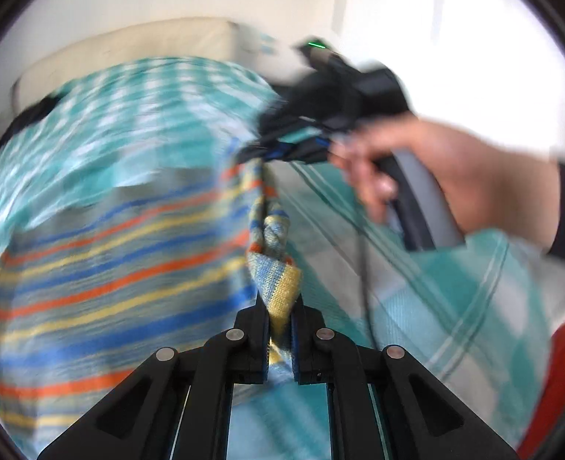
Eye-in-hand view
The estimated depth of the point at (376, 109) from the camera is 5.3 inches.
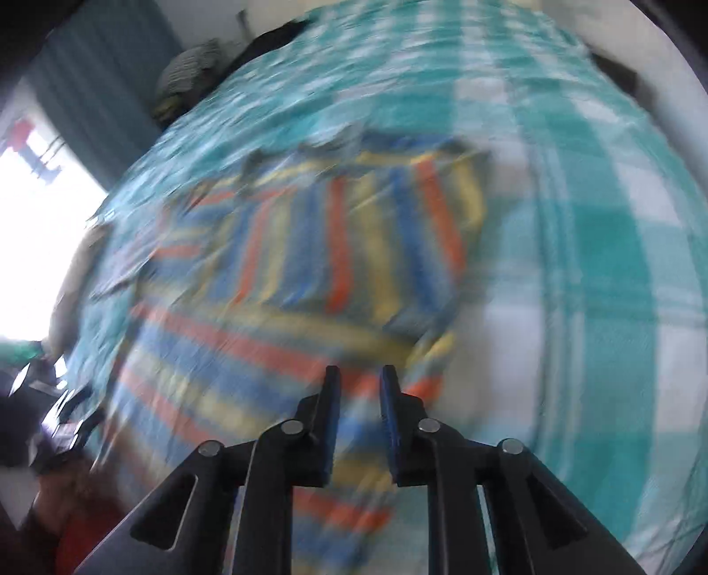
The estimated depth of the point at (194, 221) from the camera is 11.1 inches.
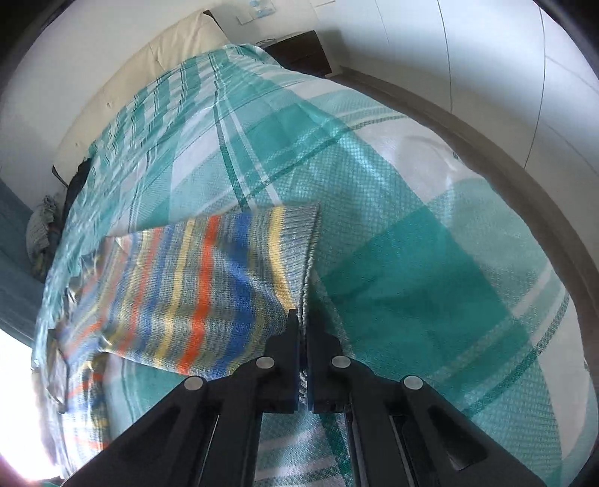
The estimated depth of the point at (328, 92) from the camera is 7.4 inches.
